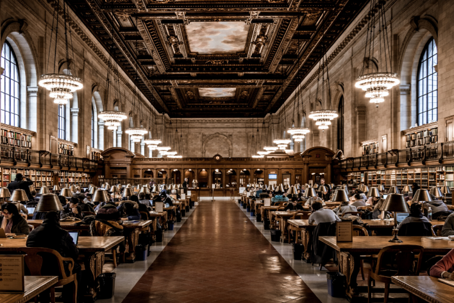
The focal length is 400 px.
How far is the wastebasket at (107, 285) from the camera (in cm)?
496.9
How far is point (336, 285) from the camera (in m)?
5.004
